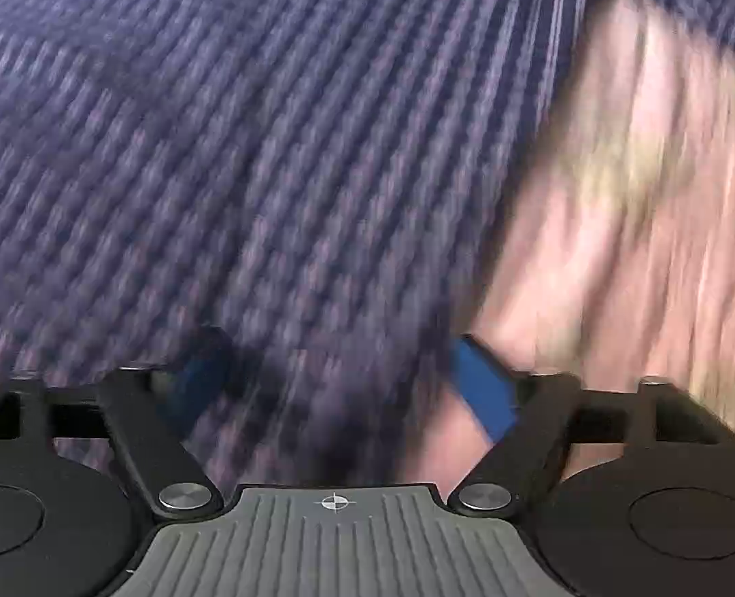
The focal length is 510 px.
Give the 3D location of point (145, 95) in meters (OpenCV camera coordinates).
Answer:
(-0.076, -0.069, 0.152)

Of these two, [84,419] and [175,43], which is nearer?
[84,419]

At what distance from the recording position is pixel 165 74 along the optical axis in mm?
155

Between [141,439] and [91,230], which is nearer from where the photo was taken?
[141,439]

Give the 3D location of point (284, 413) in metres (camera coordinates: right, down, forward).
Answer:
(-0.023, 0.033, 0.140)

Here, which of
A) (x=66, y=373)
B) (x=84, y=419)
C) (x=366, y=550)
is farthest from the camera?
(x=66, y=373)

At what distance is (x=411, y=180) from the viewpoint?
0.526 feet

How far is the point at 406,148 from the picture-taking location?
0.533 ft

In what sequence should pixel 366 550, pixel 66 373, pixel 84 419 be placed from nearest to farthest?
1. pixel 366 550
2. pixel 84 419
3. pixel 66 373

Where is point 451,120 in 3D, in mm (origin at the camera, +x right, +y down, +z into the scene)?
(30, -62, 167)

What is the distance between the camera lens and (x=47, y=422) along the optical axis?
0.072 m

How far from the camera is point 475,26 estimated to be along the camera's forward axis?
0.179m

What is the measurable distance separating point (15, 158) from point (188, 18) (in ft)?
0.272

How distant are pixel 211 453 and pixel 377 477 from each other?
0.159 feet

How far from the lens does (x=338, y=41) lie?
168 mm

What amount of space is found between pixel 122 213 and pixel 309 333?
6.9cm

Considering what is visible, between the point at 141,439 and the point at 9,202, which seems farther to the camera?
the point at 9,202

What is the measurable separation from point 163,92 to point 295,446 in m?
0.124

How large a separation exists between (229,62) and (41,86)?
7.4cm

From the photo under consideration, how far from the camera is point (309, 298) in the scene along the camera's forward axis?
14.8 centimetres

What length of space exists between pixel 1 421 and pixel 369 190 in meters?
0.123

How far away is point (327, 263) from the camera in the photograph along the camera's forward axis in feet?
0.496

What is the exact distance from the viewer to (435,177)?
16.2 cm
